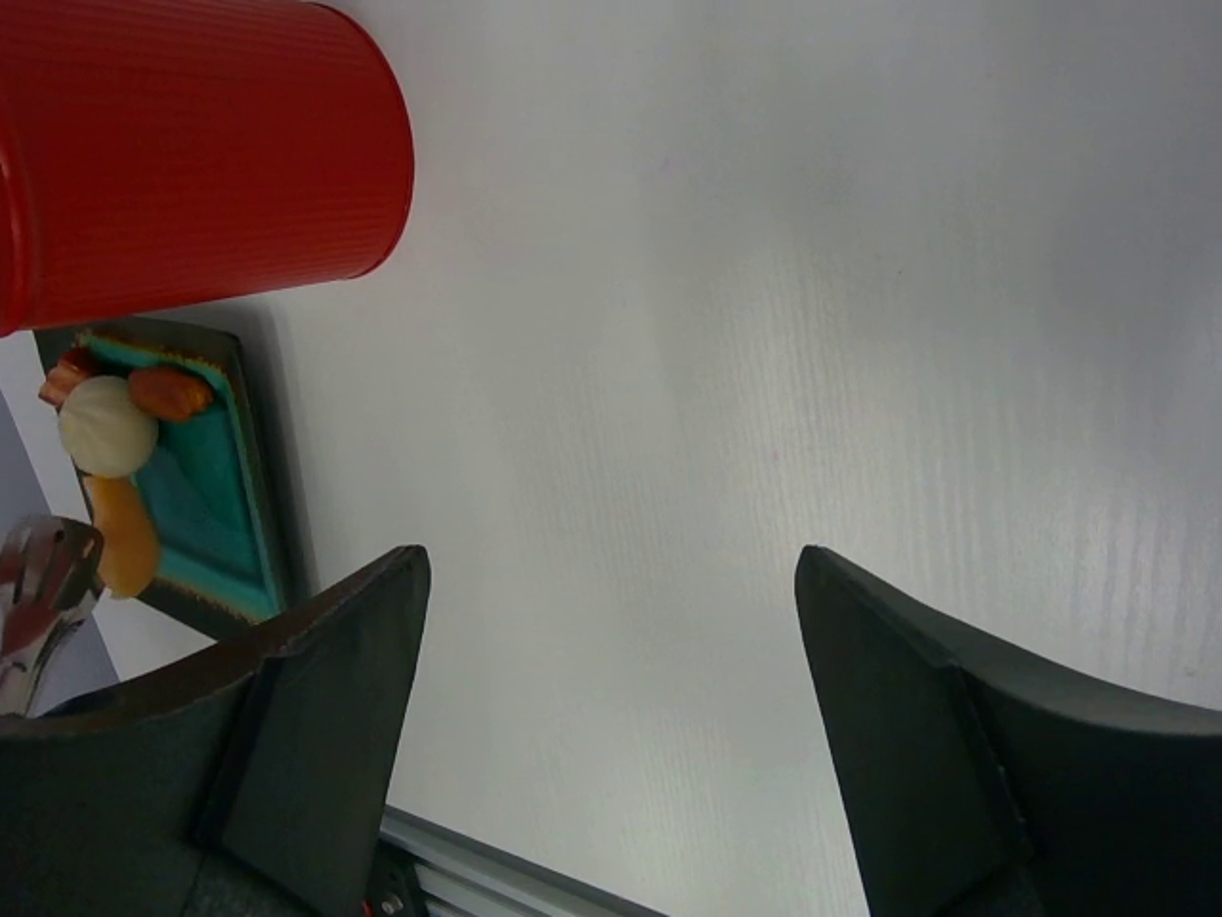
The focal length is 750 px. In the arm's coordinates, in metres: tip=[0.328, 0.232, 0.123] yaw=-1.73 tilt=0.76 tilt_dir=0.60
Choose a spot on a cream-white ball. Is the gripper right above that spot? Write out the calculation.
Cream-white ball: pixel (107, 434)
Going straight down, the gripper lands at: (805, 426)
Offset right in the picture ≈ -0.386 m
Offset up in the picture ≈ -0.053 m
Picture right, in the arm's axes = (cos(yaw), sin(yaw)) = (cos(-1.73), sin(-1.73)) = (-0.159, -0.987)
Picture up, in the arm's axes = (-sin(yaw), cos(yaw)) = (0.987, -0.159)
Move = offset right × picture right + offset up × picture up = -0.386 × (-0.159, -0.987) + (-0.053) × (0.987, -0.159) = (0.009, 0.389) m
New position = tip + move = (0.328, 0.232) + (0.009, 0.389) = (0.337, 0.621) m
Length of the move = √(0.009² + 0.389²) = 0.389 m
Lined up (within 0.02 m)? 0.389 ≥ 0.02, so no
